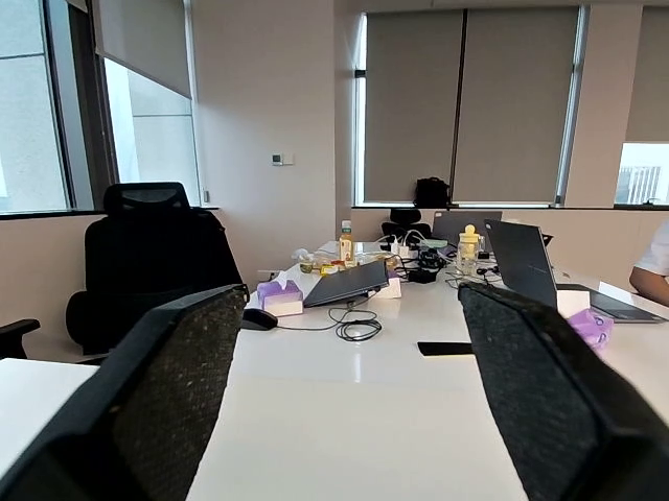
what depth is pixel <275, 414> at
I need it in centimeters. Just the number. 41.1
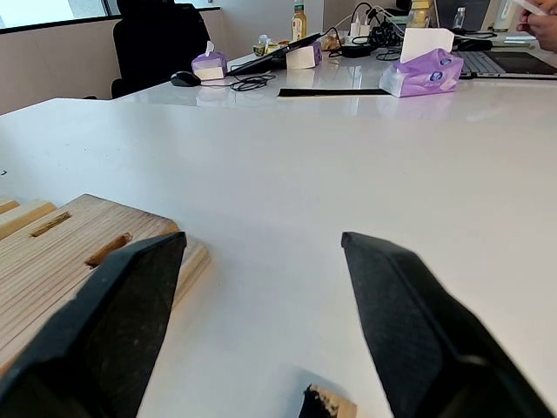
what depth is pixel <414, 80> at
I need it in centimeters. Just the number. 52.2
